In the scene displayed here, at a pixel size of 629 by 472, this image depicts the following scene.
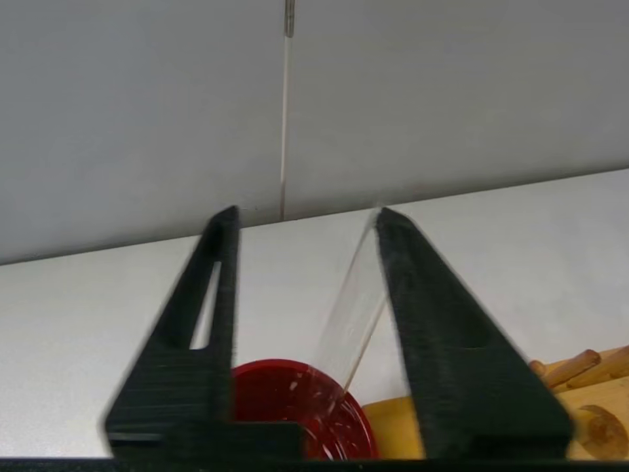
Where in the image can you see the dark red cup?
[292, 410]

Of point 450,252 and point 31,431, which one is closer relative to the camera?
point 31,431

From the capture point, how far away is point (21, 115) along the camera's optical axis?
8.84 inches

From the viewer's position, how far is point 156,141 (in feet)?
0.867

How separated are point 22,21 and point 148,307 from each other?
192 mm

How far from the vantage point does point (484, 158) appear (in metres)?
0.367

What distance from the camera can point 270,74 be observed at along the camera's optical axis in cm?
25.1

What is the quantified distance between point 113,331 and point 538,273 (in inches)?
12.68

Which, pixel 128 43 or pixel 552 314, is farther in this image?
pixel 552 314

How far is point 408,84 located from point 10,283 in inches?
12.77

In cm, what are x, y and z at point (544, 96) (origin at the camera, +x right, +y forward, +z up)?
(16.9, 32.8, 10.4)

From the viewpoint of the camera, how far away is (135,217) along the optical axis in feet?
1.027

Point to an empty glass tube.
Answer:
[348, 315]

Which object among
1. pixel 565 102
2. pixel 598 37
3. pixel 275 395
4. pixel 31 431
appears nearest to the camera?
pixel 275 395

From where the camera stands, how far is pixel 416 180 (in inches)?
14.49

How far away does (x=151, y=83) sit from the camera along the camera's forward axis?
23.3cm

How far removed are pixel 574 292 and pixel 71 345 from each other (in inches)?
14.54

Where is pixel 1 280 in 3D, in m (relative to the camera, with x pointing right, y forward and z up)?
(-0.240, 0.301, -0.035)

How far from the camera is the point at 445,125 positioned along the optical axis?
0.325 meters
